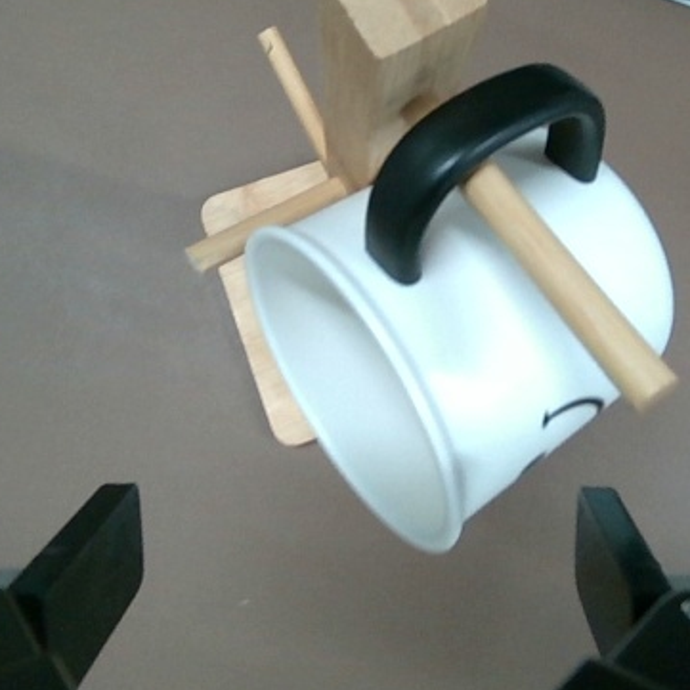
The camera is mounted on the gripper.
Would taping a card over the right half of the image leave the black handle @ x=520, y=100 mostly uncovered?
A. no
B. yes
A.
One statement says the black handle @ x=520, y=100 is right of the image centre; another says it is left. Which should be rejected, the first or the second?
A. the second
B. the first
A.
